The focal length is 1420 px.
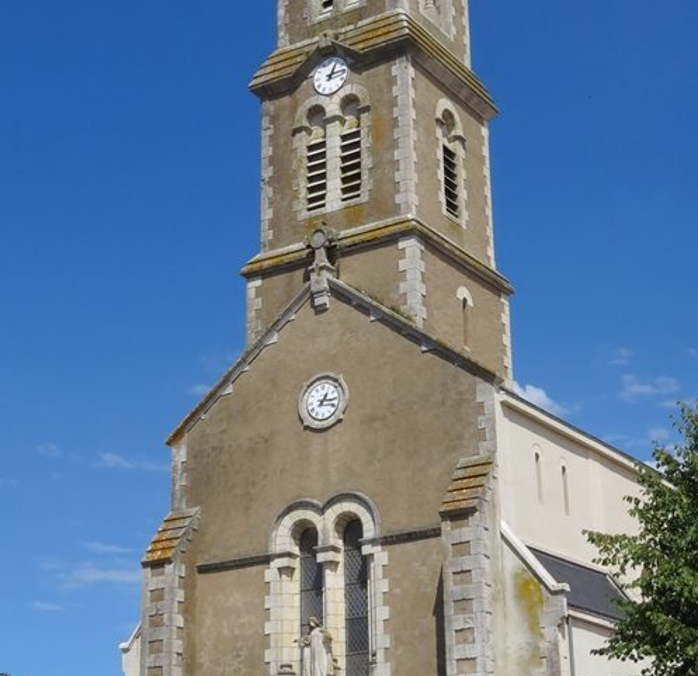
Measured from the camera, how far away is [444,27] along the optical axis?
34.8m

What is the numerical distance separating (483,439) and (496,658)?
388 centimetres

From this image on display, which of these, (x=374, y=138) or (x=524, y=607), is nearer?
(x=524, y=607)

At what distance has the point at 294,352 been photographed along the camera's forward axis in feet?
92.4

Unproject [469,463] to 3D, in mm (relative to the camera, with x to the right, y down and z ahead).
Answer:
(2129, 2203, 25097)

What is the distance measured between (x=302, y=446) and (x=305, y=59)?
10.3 meters

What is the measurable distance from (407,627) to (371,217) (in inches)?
388

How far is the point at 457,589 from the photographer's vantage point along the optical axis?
23831mm

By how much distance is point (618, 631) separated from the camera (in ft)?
68.4

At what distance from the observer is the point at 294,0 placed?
3480 cm

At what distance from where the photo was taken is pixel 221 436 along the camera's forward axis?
28.4 metres

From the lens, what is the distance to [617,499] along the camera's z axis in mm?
30430

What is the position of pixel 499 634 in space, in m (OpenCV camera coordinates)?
(2.51, 4.95, 23.78)

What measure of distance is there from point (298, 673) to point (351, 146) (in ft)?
39.7

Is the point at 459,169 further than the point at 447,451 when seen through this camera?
Yes

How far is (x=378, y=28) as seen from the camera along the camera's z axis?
32452mm

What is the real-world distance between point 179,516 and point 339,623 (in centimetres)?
413

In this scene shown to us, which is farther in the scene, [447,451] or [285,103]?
[285,103]

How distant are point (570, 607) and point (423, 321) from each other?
7763mm

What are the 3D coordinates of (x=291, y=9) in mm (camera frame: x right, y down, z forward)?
(-1408, -8037, 34770)

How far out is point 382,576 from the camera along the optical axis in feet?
83.4
